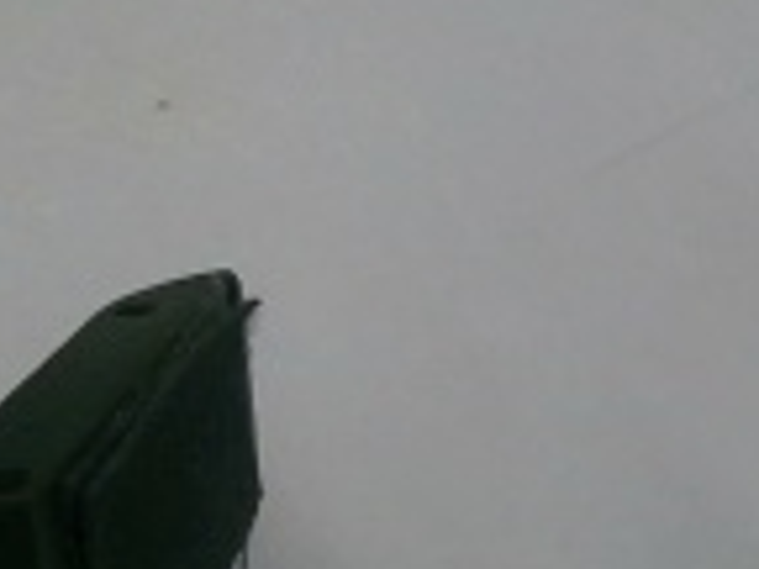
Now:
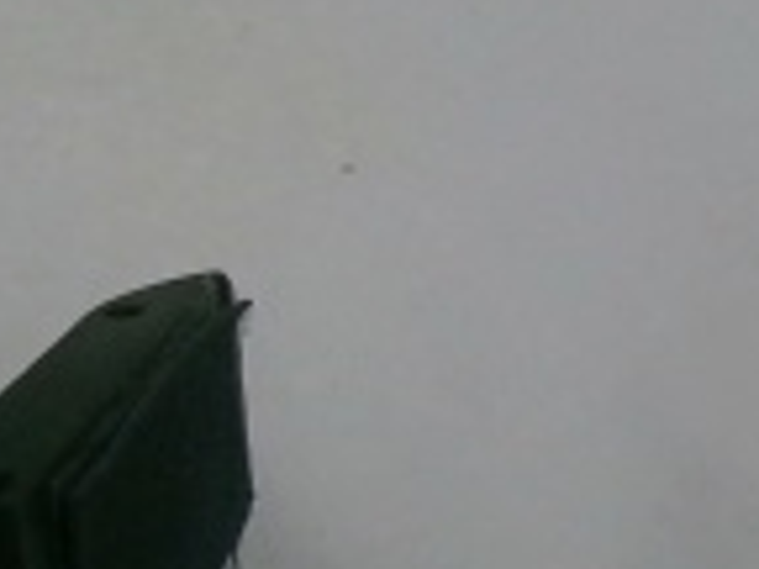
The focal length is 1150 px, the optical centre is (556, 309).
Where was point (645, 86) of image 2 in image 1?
[477, 25]
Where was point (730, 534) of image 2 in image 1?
[541, 444]
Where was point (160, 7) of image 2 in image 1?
out of view
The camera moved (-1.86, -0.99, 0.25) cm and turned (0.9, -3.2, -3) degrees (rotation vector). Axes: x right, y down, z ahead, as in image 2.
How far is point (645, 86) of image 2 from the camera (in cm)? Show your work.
Match in image 1: (477, 25)
Lens distortion: small
Corrected for the turn = (477, 25) rotated by (-0.9, 3.2, 3) degrees = (556, 43)
Shift in x = 556 − 645 = -89 px
Pixels from centre = 556 − 556 = 0 px
Depth = (focal length × move right − pixels from centre × move ahead) ÷ shift = (1150 × (-1.86) − 0 × 0.25) ÷ (-89) = (-2139 − 0) ÷ (-89) = -2139 ÷ (-89) = 24.0 cm
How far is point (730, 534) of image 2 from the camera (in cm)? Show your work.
Match in image 1: (541, 444)
Lens distortion: small
Corrected for the turn = (541, 444) rotated by (-0.9, 3.2, 3) degrees = (598, 463)
Shift in x = 598 − 730 = -132 px
Pixels from centre = 598 − 556 = 42 px
Depth = (focal length × move right − pixels from centre × move ahead) ÷ shift = (1150 × (-1.86) − 42 × 0.25) ÷ (-132) = (-2139 − 10.5) ÷ (-132) = -2149.5 ÷ (-132) = 16.3 cm
